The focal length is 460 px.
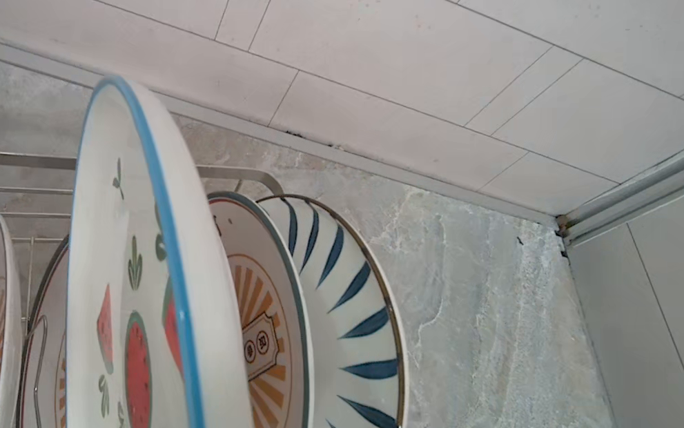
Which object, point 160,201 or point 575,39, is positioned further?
point 575,39

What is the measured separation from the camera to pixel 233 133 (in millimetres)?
512

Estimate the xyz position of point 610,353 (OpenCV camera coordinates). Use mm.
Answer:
(324, 164, 703)

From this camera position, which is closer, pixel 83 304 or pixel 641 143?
pixel 83 304

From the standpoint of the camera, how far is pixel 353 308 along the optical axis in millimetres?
276

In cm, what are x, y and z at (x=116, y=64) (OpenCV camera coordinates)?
(-25.2, -15.6, 47.3)

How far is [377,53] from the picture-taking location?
19.82 inches

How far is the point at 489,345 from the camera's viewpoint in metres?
0.57

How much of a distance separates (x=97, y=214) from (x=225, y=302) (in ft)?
0.45

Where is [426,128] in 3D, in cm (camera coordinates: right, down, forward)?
(9.3, -9.6, 60.5)

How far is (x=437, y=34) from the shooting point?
19.36 inches

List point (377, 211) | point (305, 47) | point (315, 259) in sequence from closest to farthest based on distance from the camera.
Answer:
point (315, 259) < point (305, 47) < point (377, 211)

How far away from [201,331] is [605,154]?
0.68 meters

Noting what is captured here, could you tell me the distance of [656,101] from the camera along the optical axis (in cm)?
59.0

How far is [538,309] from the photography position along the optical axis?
63.2 cm

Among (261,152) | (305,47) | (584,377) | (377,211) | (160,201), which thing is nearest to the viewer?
(160,201)

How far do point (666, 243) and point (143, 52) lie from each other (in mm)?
658

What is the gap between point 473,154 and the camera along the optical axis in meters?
0.65

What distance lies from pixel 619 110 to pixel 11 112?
2.104ft

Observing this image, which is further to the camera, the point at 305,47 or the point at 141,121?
the point at 305,47

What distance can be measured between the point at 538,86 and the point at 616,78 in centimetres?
6.9

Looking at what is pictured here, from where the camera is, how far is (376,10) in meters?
0.46
